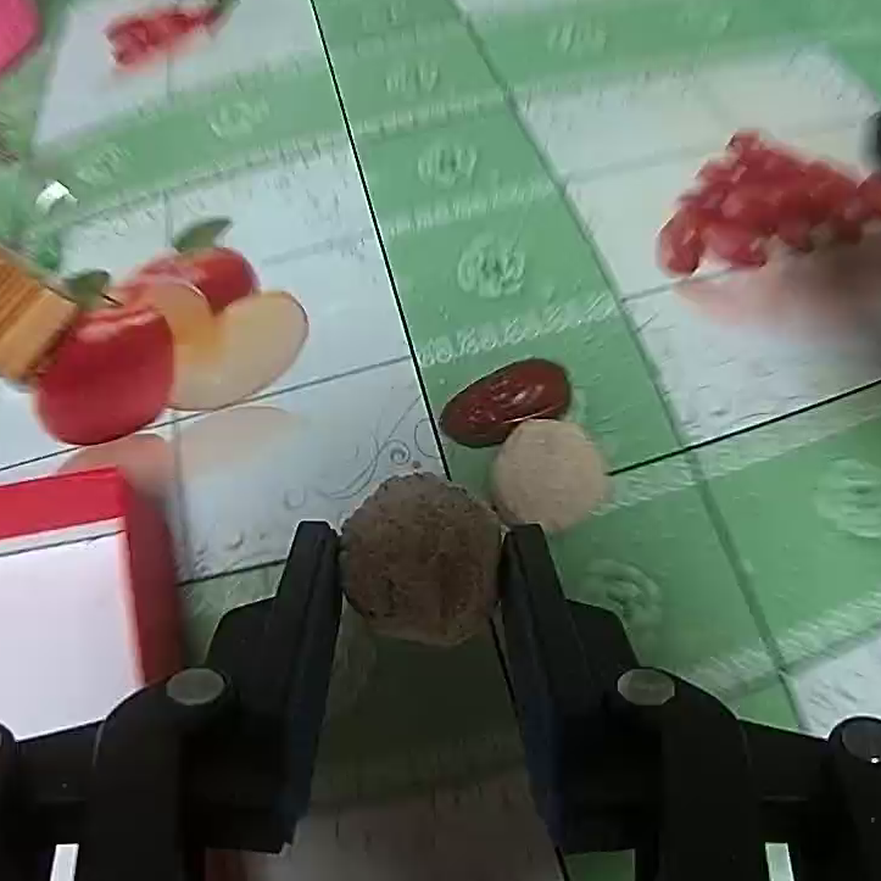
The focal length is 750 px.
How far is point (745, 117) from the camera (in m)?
0.24
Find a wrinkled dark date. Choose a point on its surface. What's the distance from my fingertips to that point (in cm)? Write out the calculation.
Where the fingertips would meet: at (419, 545), depth ~ 13.1 cm
Wrinkled dark date: at (519, 391), depth ~ 17.6 cm
Ahead = object depth - fingertip depth = 17.6 - 13.1 = 4.5 cm
Right of the fingertips ~ 2.3 cm
Down from the fingertips ~ -2.5 cm
Straight-line distance = sqrt(ahead**2 + right**2 + down**2) = sqrt(4.5**2 + 2.3**2 + (-2.5)**2) = 5.6 cm
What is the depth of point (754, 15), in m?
0.27
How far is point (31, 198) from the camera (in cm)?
26.8
